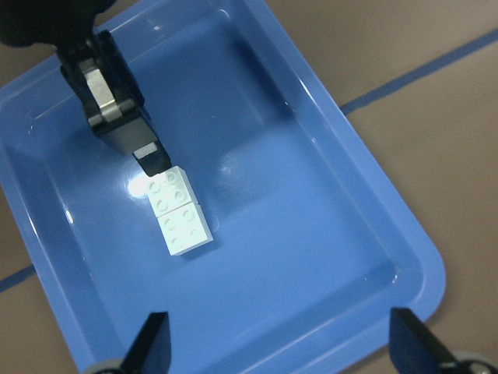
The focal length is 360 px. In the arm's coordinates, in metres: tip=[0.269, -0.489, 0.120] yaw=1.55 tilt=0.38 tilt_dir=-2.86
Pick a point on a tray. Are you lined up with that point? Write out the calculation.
Tray: pixel (319, 247)
Spot straight below the gripper: (286, 300)
Offset right in the picture ≈ 0.028 m
Offset up in the picture ≈ 0.040 m
Picture right, in the arm's axes = (cos(yaw), sin(yaw)) = (cos(1.55), sin(1.55)) = (0.021, 1.000)
Picture up, in the arm's axes = (-sin(yaw), cos(yaw)) = (-1.000, 0.021)
Move = offset right * picture right + offset up * picture up = 0.028 * (0.021, 1.000) + 0.040 * (-1.000, 0.021) = (-0.039, 0.029) m
New position = tip + move = (0.269, -0.489) + (-0.039, 0.029) = (0.230, -0.460) m
Distance to move = sqrt((-0.039)^2 + 0.029^2) = 0.049 m
Lined up (within 0.02 m)? 0.049 >= 0.02, so no
